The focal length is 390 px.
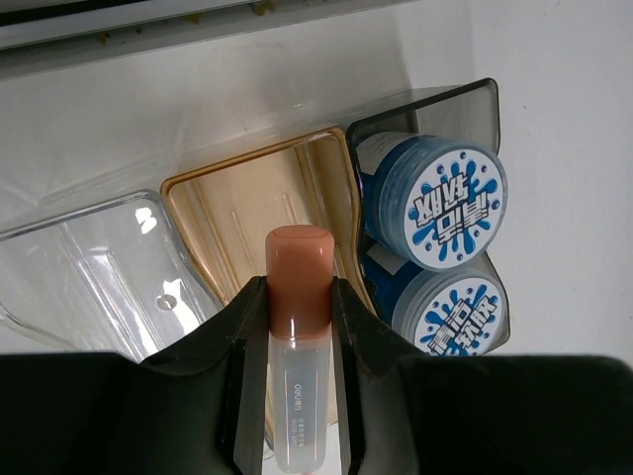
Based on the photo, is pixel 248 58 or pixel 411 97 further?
pixel 411 97

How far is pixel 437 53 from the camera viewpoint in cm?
23.3

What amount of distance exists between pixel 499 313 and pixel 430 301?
5.0 cm

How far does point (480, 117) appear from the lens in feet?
0.608

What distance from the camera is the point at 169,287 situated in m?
0.237

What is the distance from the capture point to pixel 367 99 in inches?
9.10

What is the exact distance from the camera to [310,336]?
14.5cm

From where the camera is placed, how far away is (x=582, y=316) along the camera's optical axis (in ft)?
1.176

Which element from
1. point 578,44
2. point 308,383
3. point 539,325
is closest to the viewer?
point 308,383

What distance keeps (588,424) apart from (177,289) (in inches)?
9.30

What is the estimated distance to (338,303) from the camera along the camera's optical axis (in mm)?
115

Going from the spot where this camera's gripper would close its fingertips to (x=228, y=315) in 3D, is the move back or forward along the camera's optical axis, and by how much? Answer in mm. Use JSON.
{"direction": "back", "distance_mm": 47}

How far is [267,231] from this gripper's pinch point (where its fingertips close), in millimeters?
94

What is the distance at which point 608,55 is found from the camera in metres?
0.268

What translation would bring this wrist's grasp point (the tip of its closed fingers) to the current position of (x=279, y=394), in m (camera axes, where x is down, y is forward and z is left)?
(0.046, 0.010, 0.011)

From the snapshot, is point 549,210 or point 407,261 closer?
point 407,261

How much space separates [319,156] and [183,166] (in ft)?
0.250

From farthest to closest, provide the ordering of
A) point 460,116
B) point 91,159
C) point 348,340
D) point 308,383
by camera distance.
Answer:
point 91,159 > point 460,116 > point 308,383 > point 348,340

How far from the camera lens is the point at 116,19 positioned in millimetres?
186

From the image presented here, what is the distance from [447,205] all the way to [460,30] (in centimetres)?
12.5

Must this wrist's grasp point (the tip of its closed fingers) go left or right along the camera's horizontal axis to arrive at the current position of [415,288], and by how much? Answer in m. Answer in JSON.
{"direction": "right", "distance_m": 0.057}

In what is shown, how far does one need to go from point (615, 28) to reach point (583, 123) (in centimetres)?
6.2

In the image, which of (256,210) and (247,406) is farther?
(256,210)

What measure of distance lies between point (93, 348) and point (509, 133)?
308mm

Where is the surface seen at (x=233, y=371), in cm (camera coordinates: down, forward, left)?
(2.5, 7.6, 1.7)

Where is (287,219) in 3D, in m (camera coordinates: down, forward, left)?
(-0.015, 0.241, 0.020)

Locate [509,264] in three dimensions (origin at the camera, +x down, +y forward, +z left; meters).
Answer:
(0.017, 0.310, -0.154)
